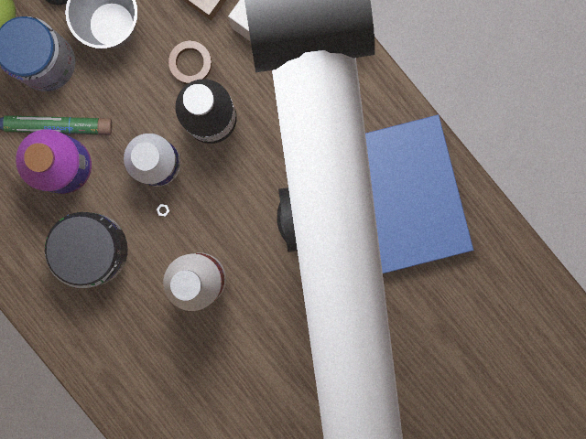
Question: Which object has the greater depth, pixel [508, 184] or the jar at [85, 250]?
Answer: Pixel [508, 184].

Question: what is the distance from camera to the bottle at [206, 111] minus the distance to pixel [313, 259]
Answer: 0.57 m.

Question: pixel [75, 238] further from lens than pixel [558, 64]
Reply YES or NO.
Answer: NO.

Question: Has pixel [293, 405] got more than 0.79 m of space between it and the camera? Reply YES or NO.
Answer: YES.

